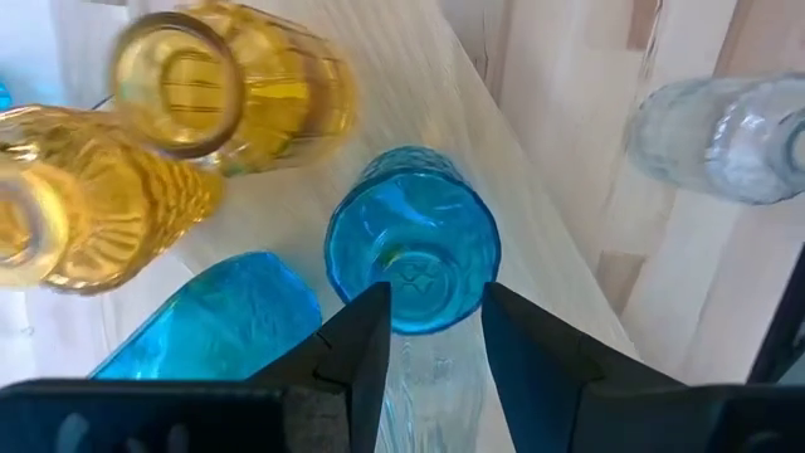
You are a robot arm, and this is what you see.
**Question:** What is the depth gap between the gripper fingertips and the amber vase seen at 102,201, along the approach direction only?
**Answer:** 0.037 m

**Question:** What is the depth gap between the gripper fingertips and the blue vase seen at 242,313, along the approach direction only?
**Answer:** 0.041 m

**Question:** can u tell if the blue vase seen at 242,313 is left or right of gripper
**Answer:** left

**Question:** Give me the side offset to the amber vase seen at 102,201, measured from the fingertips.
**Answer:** 0.114 m left

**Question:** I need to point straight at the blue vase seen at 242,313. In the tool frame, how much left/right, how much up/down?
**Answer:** 0.074 m left, 0.029 m down

